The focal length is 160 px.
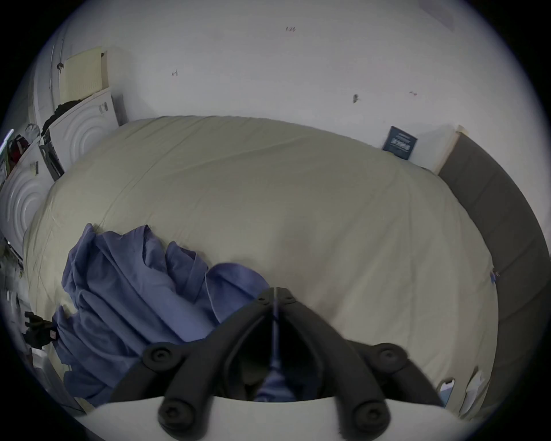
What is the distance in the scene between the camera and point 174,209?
252 mm

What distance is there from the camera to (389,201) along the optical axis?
12.96 inches

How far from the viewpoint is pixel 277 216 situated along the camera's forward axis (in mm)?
266

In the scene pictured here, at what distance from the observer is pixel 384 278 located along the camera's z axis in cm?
20.9

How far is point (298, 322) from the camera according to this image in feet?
0.23

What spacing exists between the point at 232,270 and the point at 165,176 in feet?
0.97

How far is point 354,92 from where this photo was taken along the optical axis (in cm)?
53.1

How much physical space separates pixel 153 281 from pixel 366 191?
431 millimetres

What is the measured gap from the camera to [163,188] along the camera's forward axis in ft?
0.93

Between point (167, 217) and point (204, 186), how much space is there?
0.10 metres

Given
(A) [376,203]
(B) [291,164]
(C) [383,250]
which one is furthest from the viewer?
(B) [291,164]

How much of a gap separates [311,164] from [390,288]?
1.049 feet

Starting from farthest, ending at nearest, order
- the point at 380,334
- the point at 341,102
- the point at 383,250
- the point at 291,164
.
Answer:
the point at 341,102
the point at 291,164
the point at 383,250
the point at 380,334

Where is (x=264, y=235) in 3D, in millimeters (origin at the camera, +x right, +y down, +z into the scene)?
(-17, 22, 239)

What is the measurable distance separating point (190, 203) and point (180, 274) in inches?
5.43

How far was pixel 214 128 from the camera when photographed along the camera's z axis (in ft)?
1.68

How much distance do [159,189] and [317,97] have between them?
74.3 cm

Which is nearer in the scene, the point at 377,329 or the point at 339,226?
the point at 377,329

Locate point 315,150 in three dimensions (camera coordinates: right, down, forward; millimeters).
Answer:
(118, -211, 448)

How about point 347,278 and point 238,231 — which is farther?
point 238,231

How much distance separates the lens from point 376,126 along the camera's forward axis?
2.027 feet

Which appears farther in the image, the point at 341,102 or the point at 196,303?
the point at 341,102

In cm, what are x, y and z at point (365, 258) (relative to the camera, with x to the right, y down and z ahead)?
(14.3, 6.0, 23.0)
